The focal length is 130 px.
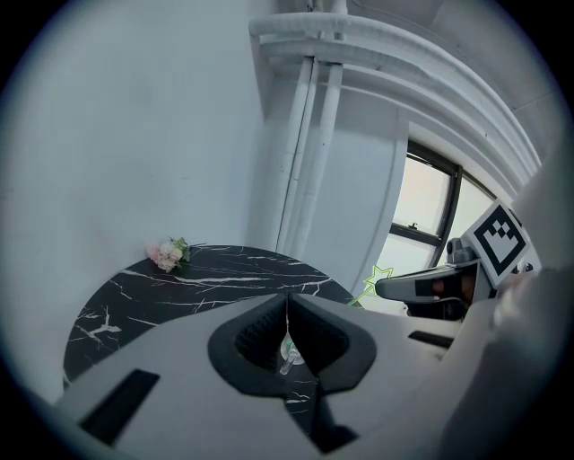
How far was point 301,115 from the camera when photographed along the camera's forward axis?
0.718 meters

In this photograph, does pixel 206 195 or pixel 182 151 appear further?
pixel 206 195

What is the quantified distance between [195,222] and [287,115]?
107.0cm

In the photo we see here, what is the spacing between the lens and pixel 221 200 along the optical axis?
2.538 feet

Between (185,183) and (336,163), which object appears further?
(336,163)

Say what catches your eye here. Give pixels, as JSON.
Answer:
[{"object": "cup", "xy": [287, 352]}, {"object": "star", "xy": [378, 277]}]

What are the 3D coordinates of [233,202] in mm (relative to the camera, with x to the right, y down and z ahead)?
(-372, -177, 911)

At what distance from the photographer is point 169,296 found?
0.943 ft

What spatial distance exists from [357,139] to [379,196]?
0.474 metres

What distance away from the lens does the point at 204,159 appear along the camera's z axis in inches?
21.86

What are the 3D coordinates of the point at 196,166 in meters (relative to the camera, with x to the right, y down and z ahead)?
(-0.414, -0.283, 0.530)

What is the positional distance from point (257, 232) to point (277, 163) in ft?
2.027

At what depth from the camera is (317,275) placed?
0.547 meters

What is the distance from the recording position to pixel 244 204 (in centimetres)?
106.9

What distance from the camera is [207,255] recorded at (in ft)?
1.727

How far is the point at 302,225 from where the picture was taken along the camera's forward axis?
34.10 inches

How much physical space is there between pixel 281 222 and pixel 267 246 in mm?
212

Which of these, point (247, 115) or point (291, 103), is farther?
point (291, 103)
